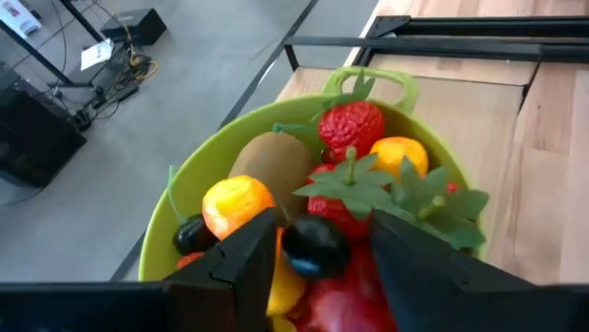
Suppose a leash fixed at the camera lets a toy go as far as the dark berry seen at (x=315, y=247) at most. Could the toy get to the kiwi-like ball seen at (x=271, y=166)?
no
Laying a cloth over one half of the frame, right or left, which half leaves the part of the green bowl seen at (x=189, y=194) uncovered?
right
